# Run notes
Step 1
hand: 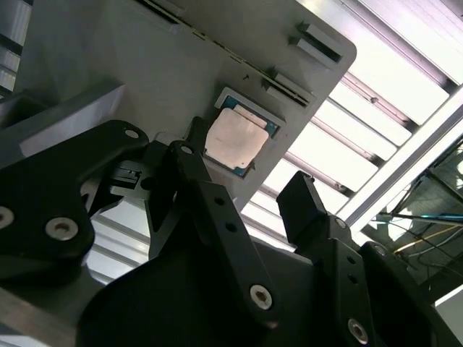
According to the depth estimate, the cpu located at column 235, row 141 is twenty-three centimetres from the camera.
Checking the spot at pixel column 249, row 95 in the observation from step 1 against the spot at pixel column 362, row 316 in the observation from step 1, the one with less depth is the spot at pixel column 362, row 316 in the observation from step 1.
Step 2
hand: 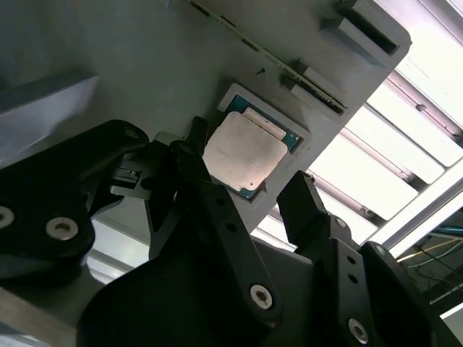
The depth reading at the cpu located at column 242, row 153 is seventeen centimetres.
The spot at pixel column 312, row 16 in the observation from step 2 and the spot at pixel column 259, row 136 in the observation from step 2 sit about seven centimetres from each other.
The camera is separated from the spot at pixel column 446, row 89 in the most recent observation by eighteen centimetres.
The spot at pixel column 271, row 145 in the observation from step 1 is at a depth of twenty-five centimetres.
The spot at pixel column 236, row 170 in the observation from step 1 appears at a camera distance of twenty-four centimetres.
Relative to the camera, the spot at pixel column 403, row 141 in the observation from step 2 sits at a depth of nineteen centimetres.
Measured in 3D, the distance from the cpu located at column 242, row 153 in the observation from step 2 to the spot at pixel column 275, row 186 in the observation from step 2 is four centimetres.
